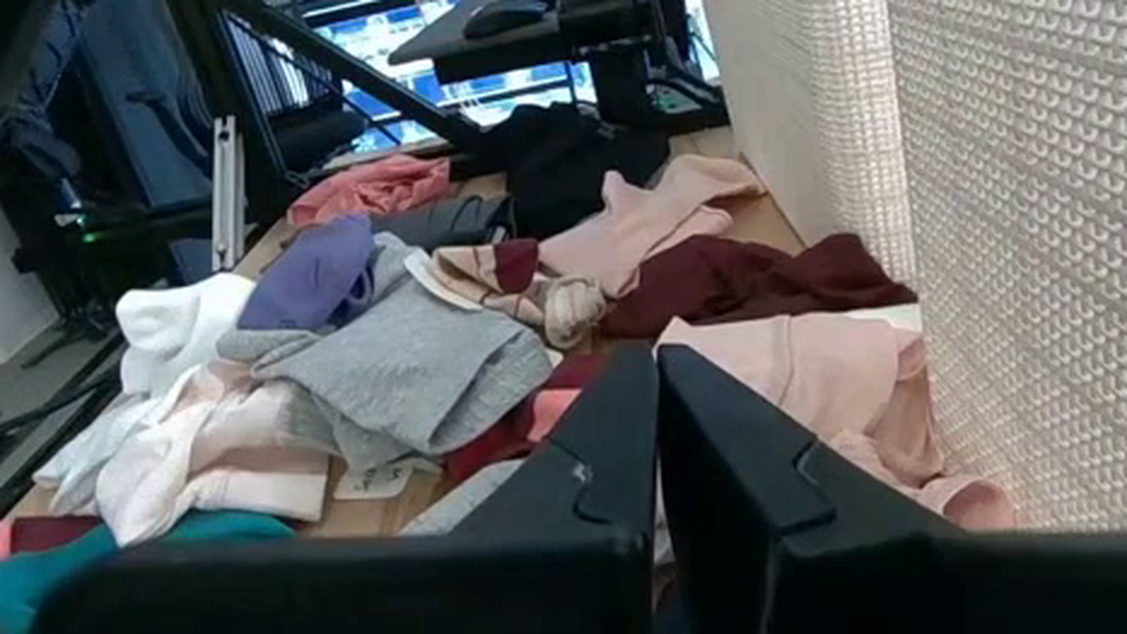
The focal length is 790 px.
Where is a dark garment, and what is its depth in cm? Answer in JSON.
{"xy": [556, 145], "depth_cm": 71.3}
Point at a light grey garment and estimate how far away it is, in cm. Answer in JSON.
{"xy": [430, 367], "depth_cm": 36.2}
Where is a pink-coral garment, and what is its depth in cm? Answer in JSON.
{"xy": [389, 186], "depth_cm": 71.3}
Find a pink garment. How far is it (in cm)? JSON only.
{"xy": [652, 218], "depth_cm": 54.1}
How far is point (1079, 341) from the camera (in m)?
0.15
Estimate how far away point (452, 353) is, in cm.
36.8
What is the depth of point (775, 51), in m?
0.41
